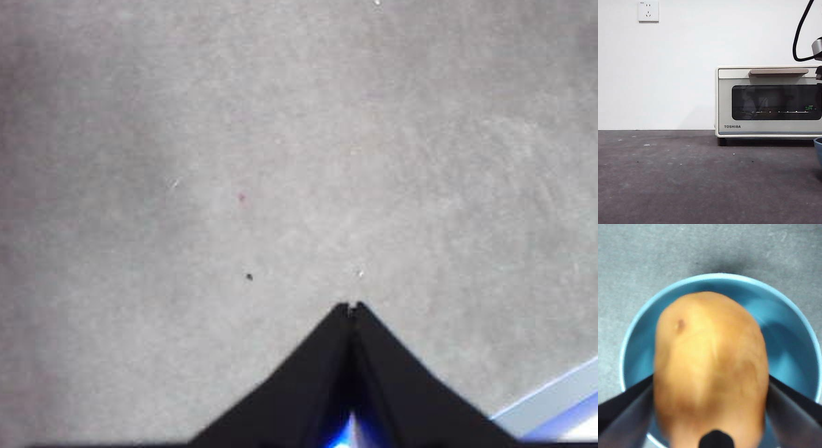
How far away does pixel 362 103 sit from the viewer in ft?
1.06

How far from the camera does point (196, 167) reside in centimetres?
28.2

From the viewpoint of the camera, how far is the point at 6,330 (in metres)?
0.24

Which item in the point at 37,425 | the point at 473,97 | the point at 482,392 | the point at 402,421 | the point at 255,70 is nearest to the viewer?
the point at 402,421

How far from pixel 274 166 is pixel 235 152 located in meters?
0.02

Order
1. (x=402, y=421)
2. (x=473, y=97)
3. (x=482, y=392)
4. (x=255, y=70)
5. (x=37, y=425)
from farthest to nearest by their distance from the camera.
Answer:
1. (x=473, y=97)
2. (x=482, y=392)
3. (x=255, y=70)
4. (x=37, y=425)
5. (x=402, y=421)

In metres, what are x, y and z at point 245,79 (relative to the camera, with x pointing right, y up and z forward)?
(-0.026, 0.070, 0.297)

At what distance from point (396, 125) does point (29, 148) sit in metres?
0.18

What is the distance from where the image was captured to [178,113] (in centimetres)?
28.2

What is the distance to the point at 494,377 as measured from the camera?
331mm

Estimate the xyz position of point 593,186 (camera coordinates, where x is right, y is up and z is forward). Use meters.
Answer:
(0.190, 0.024, 0.385)

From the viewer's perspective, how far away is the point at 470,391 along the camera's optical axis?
1.064 ft

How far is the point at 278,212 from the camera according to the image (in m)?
0.29

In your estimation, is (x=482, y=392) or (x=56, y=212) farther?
(x=482, y=392)

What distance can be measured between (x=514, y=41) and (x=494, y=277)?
15.1cm

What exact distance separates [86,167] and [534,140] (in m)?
0.26

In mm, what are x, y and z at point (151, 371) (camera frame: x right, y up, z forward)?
(-60, -60, 262)

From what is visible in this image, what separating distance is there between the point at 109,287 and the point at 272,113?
0.359 feet

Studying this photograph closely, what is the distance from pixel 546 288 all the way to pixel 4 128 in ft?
0.95

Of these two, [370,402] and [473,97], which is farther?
[473,97]

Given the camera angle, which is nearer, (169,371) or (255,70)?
(169,371)

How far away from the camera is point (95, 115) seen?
0.27 metres

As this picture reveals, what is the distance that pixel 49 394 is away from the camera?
0.25 meters
